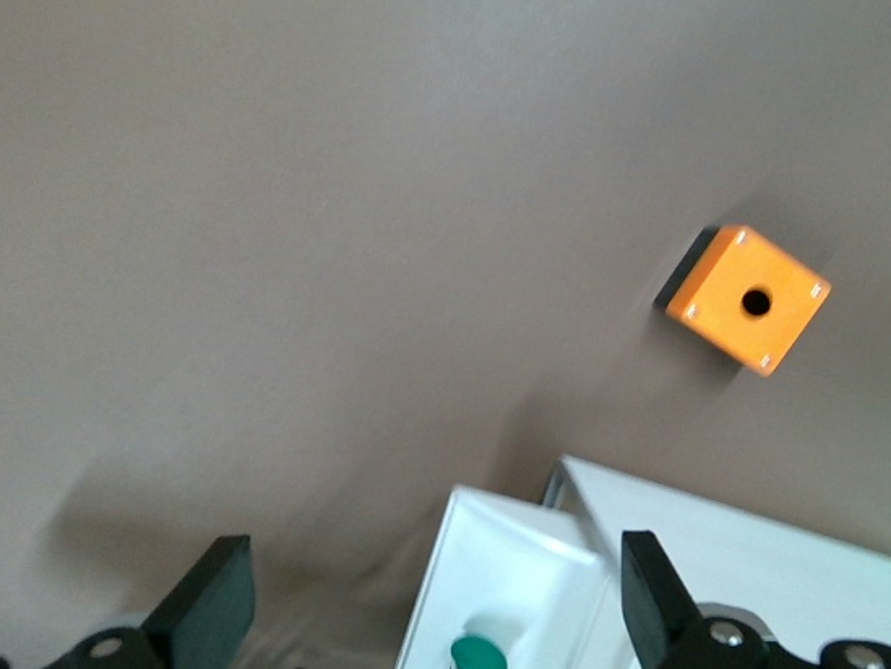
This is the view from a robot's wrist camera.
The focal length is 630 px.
> How far should I advance the hand so its fingertips are level with the orange box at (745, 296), in centimeters? Number only.
26.9
> What's the distance to the green cap from the camera position, in centimeters? Number only.
40.3
> how to center the jaws on the orange box? left or right, up or down, how much
Use centimeters. Number only. Count left and down as positive.
-19.6, -4.2
> how far left right up down to get on the green cap
Use centimeters. Number only. Positive means left and down.
-1.4, 18.8
